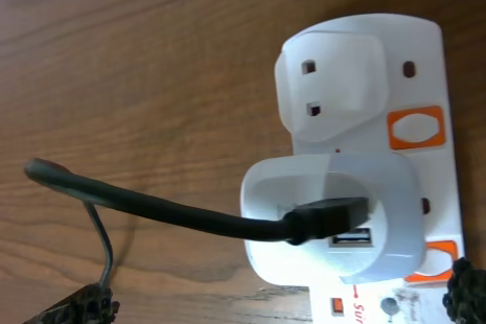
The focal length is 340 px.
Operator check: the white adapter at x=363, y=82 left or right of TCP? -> right
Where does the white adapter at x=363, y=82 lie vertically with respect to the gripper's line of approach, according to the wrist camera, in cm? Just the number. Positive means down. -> -4.9
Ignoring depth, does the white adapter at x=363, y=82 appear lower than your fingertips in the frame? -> no
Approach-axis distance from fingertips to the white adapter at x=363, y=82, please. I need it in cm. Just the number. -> 7.1
